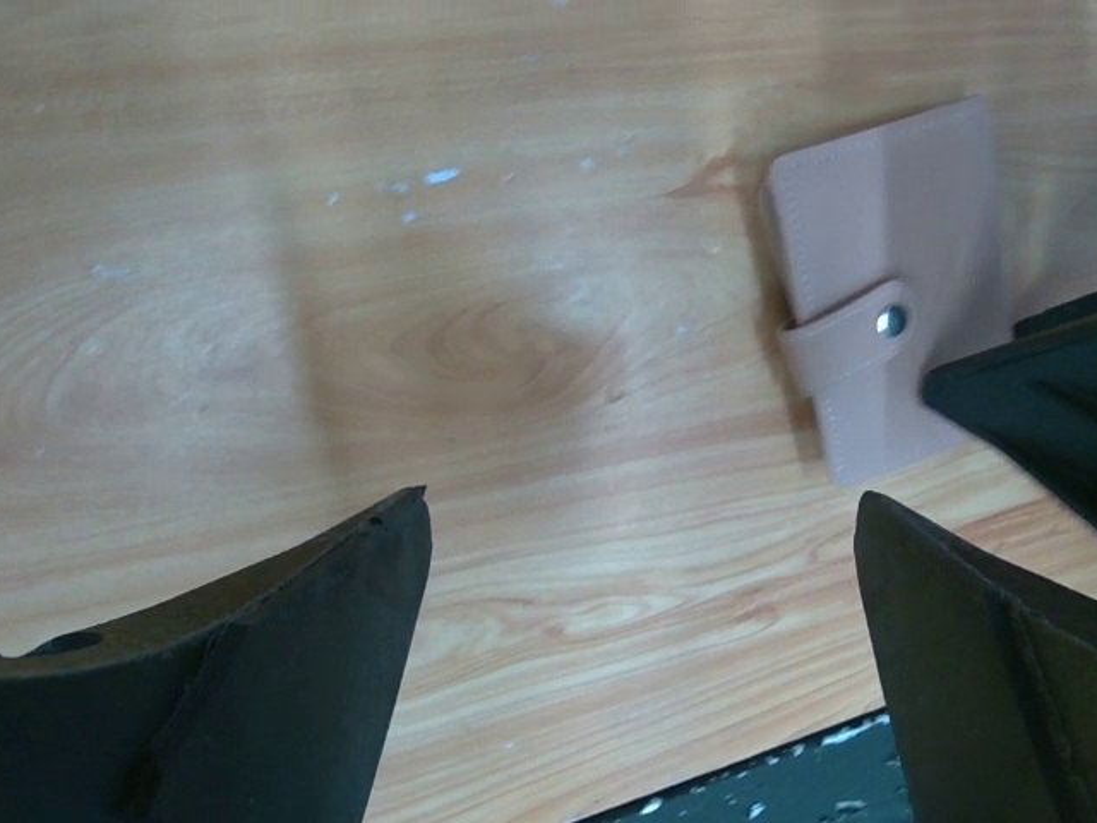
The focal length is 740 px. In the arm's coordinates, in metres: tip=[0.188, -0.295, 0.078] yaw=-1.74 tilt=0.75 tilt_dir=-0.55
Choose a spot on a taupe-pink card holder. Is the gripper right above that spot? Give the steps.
Taupe-pink card holder: at (878, 201)
Spot straight below the gripper: (558, 430)
Error right in the image ≈ 0.086 m
Error up in the image ≈ 0.066 m
Image right, in the arm's axes = (cos(yaw), sin(yaw)) = (cos(-1.74), sin(-1.74)) = (-0.168, -0.986)
Image up, in the arm's axes = (-sin(yaw), cos(yaw)) = (0.986, -0.168)
Move = error right * image right + error up * image up = 0.086 * (-0.168, -0.986) + 0.066 * (0.986, -0.168) = (0.051, -0.096) m
Goal = tip + move = (0.188, -0.295) + (0.051, -0.096) = (0.239, -0.391) m
Distance to move = sqrt(0.051^2 + (-0.096)^2) = 0.109 m
Lined up (within 0.02 m)? 0.109 >= 0.02, so no
